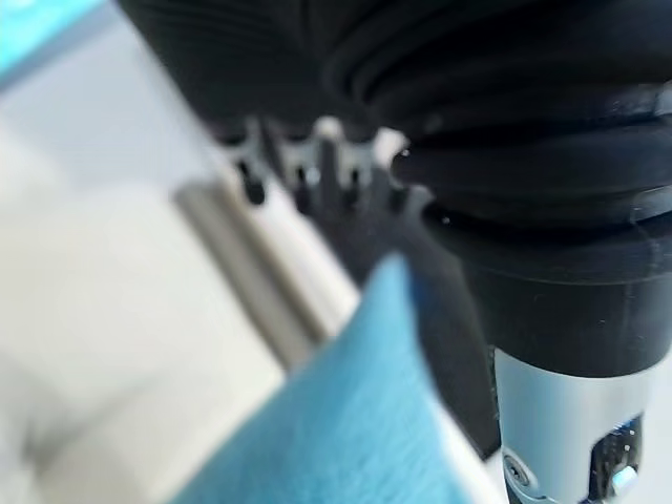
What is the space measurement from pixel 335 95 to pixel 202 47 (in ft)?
0.096

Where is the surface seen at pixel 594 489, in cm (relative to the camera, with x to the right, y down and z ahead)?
(8.3, 7.3, 10.8)

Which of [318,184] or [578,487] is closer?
[578,487]

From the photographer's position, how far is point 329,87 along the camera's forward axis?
69mm

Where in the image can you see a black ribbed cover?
[546,189]

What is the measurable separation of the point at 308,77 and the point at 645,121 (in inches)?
2.39

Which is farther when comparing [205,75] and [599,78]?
[205,75]

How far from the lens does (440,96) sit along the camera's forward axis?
0.059 meters

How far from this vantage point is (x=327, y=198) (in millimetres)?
155

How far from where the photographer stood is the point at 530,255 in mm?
65

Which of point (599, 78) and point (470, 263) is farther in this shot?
point (470, 263)

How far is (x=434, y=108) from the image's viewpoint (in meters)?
0.061

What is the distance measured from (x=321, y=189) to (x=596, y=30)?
0.379 ft

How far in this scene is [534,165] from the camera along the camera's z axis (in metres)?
0.056

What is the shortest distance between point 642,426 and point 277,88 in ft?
0.460

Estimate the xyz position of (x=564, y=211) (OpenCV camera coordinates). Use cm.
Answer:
(4.1, -1.1, 6.1)

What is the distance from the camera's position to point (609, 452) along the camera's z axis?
100mm

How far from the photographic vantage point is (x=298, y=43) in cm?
6.4
